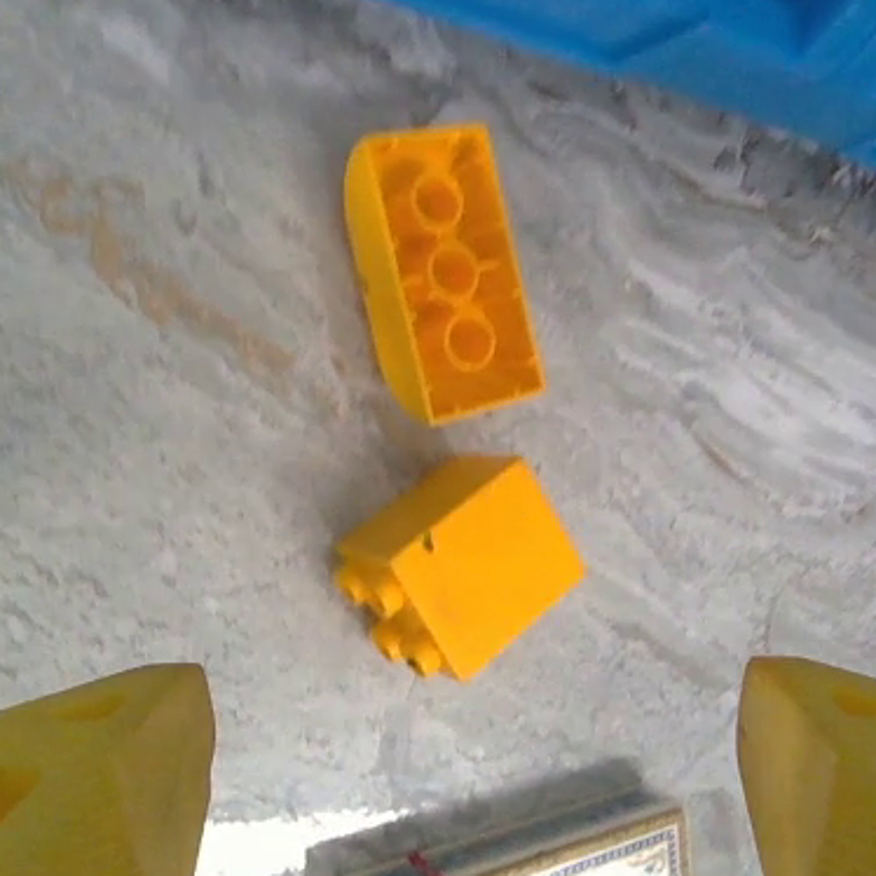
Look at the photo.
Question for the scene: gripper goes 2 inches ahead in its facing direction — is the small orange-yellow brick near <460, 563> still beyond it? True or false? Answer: true
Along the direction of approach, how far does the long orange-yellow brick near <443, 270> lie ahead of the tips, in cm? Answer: 13
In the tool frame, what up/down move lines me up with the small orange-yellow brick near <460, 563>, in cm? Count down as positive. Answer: 5
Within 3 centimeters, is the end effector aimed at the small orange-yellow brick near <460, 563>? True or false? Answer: false
